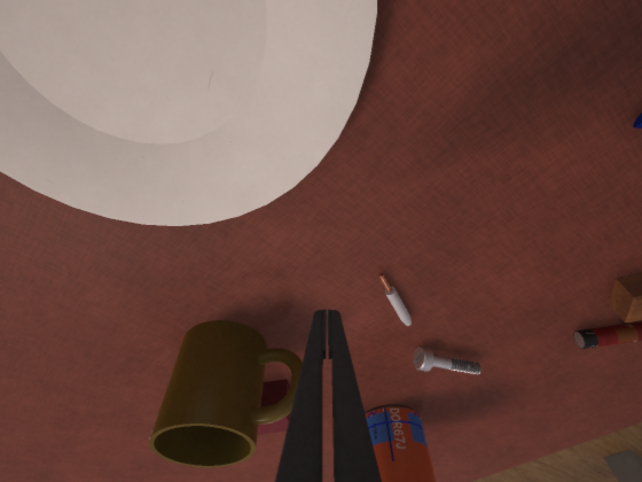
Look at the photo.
When you look at this picture and think about how far things are from the camera, which would you say is nearer, the can located at x=402, y=455 or the mug located at x=219, y=396? -> the mug
When you look at this picture and think about how far things are from the camera, which would you say is nearer, the battery located at x=612, y=335 or the plate located at x=126, y=67? -> the plate
When you look at this picture and think about how far things are from the camera, which would you say is nearer, the spot at x=463, y=255 or the bolt located at x=428, y=359? -> the spot at x=463, y=255
When you look at this picture and think about how far things are from the camera, which would you say is nearer, the plug located at x=396, y=301 or the spot at x=604, y=160? -> the spot at x=604, y=160
